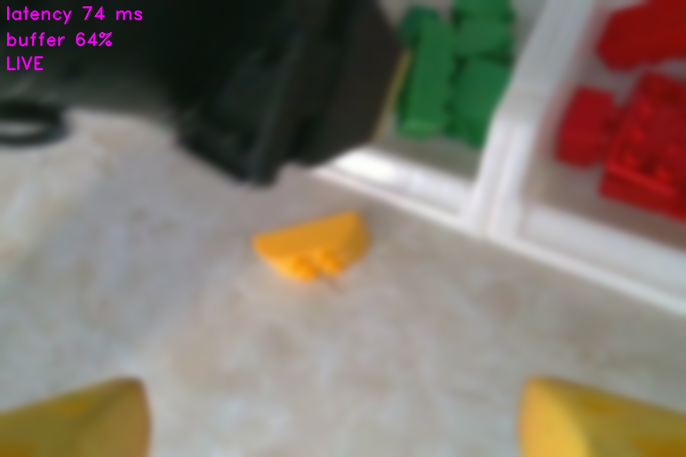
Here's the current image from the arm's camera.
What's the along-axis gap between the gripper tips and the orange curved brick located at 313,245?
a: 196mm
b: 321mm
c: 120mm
a

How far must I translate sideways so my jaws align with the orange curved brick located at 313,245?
Left: 10mm.

